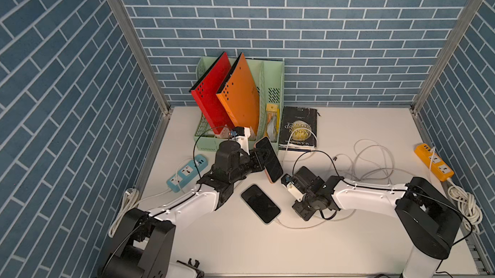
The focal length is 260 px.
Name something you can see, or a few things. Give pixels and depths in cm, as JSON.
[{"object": "phone with blue case", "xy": [266, 209], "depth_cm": 91.1}, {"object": "red folder", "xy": [204, 92], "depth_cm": 88.7}, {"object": "green plastic file organizer", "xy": [205, 136], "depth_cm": 111.7}, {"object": "orange folder", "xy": [238, 92], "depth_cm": 89.5}, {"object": "black book", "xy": [298, 133], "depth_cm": 110.2}, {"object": "orange power strip", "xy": [425, 152], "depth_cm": 104.4}]
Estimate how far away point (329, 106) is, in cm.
127.9
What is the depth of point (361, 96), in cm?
123.4
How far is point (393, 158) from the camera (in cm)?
106.1
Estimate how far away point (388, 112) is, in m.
1.232
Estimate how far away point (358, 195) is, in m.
0.587
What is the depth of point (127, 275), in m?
0.425
